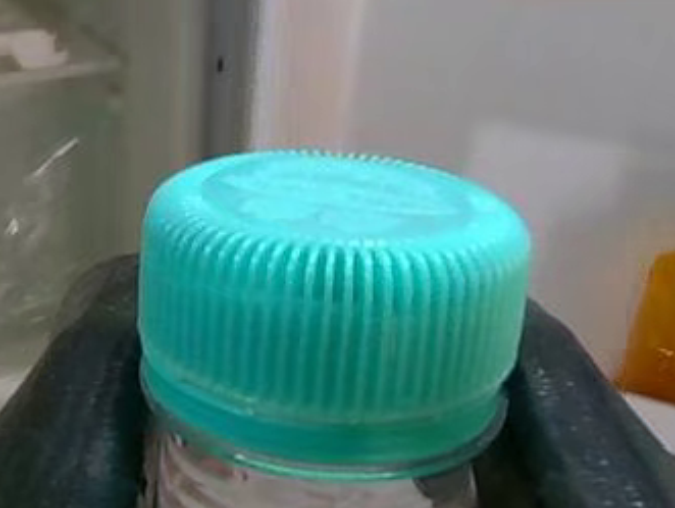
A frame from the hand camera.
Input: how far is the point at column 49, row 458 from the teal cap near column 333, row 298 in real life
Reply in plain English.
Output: Going straight from the teal cap near column 333, row 298 to the point at column 49, row 458 covers 1.0 inches.
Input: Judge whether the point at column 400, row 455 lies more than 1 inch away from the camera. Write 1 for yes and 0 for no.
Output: 1
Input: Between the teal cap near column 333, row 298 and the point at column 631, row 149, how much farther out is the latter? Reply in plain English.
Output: The depth offset of the point at column 631, row 149 relative to the teal cap near column 333, row 298 is 13.5 inches.
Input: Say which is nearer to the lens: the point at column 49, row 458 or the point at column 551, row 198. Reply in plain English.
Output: Of the two, the point at column 49, row 458 and the point at column 551, row 198, the one nearest the camera is the point at column 49, row 458.
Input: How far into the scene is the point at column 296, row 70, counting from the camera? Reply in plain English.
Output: The distance between the camera and the point at column 296, row 70 comes out to 15.1 inches.
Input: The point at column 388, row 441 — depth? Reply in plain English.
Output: Seen from the camera, the point at column 388, row 441 lies at a depth of 2.5 inches.
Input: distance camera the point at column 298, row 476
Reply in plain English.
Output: From the viewpoint of this photo, the point at column 298, row 476 is 2.6 inches away.
